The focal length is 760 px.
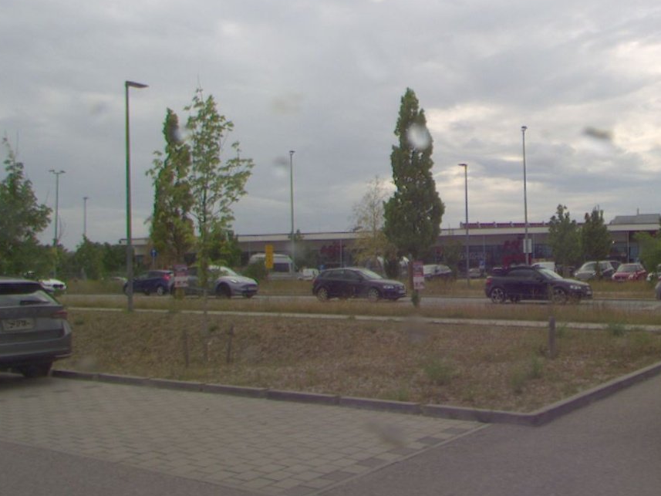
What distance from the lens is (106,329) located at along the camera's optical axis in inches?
950

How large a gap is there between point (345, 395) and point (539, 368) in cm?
270

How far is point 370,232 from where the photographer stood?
5018cm

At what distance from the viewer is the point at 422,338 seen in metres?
16.0

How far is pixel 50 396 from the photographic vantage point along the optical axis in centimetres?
983

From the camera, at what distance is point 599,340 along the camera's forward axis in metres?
13.4

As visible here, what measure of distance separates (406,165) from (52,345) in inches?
563

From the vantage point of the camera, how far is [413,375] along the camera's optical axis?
10.1 metres

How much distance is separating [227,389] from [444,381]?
2.65 metres

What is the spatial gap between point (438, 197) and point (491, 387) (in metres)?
14.8

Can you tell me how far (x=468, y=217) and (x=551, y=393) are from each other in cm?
3629

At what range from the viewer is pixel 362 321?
62.5 feet

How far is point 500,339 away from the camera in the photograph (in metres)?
14.3

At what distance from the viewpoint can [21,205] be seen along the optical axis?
70.1 feet

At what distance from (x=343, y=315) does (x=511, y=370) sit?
42.3 ft

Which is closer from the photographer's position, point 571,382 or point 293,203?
point 571,382

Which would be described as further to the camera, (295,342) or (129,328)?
(129,328)

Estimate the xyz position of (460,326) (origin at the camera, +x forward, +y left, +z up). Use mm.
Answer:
(17035, -2971, -1729)

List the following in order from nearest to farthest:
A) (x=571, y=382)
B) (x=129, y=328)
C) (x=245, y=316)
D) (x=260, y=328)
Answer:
(x=571, y=382) < (x=260, y=328) < (x=245, y=316) < (x=129, y=328)

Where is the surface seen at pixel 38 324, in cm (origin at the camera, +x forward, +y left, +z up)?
(1090, 376, -98)

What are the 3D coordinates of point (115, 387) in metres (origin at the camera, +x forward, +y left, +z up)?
(10.43, 2.69, -1.74)

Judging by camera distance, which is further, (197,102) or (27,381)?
(197,102)

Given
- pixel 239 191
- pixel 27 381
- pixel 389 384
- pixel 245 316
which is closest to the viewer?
pixel 389 384
